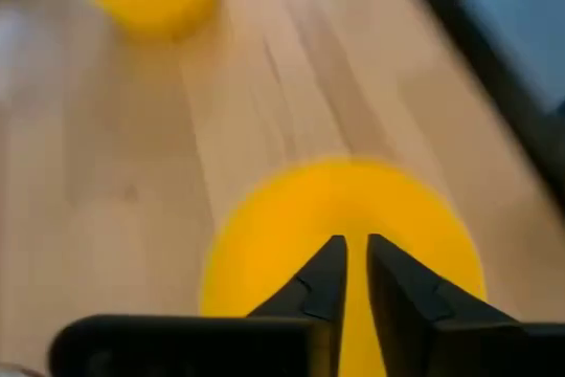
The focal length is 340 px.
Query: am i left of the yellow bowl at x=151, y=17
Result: No
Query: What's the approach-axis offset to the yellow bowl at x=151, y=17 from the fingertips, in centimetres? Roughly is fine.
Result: 19
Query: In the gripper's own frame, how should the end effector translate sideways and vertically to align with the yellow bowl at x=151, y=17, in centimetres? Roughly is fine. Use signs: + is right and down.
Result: (-14, -9)
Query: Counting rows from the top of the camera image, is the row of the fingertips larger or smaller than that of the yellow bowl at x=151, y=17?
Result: Larger
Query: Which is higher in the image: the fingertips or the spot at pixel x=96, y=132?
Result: The spot at pixel x=96, y=132
